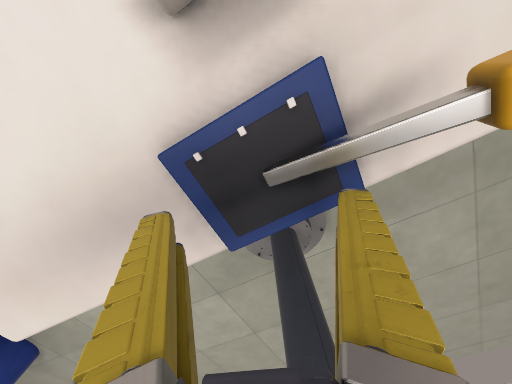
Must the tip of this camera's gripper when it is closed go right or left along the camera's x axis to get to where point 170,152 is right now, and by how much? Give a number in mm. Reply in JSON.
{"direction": "left", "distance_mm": 77}

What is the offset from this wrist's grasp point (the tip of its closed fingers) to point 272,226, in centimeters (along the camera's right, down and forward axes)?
(1.8, 1.2, 5.2)

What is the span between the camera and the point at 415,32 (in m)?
0.144

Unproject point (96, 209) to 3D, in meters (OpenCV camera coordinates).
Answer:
(-0.180, 0.020, 0.206)

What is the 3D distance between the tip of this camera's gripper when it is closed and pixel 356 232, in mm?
75

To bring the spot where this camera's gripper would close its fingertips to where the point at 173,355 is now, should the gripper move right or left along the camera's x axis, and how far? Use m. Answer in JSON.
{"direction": "left", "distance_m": 0.027}

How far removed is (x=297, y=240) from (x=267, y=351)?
1.548 m

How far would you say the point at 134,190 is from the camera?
0.197m

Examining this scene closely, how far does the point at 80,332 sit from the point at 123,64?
243.6cm

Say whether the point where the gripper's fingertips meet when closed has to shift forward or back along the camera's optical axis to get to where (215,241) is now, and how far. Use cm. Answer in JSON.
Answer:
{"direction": "forward", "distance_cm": 8.2}

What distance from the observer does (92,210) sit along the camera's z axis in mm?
207

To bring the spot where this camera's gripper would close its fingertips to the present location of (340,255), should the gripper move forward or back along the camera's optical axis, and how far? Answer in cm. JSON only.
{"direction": "back", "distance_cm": 6.7}

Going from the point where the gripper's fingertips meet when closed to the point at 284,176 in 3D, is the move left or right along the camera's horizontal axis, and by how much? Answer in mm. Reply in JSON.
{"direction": "right", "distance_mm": 24}

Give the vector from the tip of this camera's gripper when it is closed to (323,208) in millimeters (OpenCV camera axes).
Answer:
(69, -8, 44)

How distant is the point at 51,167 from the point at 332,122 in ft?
0.906

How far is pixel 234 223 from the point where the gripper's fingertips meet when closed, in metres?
0.054

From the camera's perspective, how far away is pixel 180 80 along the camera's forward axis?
0.155 meters

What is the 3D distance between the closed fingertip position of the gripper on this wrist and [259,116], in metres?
0.088

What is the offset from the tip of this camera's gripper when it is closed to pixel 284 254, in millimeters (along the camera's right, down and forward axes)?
(126, 252, 666)

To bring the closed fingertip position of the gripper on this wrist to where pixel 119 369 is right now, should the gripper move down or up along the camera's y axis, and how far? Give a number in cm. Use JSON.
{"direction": "down", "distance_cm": 2.3}
